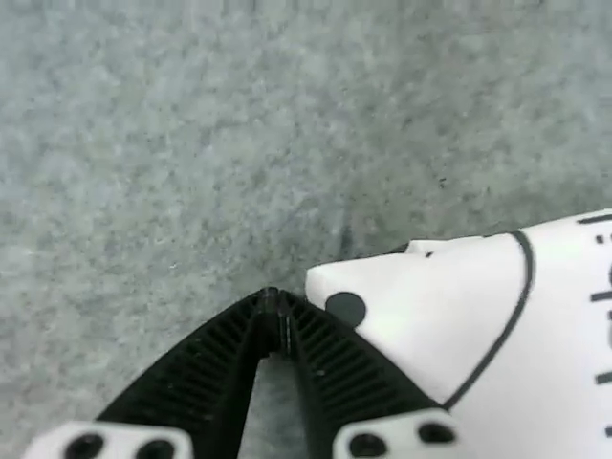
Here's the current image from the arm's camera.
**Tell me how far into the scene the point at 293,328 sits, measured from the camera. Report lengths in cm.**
About 10.9 centimetres.

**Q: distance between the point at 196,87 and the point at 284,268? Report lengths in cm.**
About 6.4 centimetres.

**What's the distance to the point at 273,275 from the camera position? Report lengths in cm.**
About 13.4 centimetres.

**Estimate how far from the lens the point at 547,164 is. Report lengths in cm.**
About 14.9 centimetres.

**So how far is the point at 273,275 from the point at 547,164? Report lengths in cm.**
About 10.0 centimetres.

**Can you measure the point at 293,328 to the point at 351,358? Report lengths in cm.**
About 1.8 centimetres.

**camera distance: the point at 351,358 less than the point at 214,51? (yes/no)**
Yes.

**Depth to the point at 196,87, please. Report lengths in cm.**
About 13.8 centimetres.

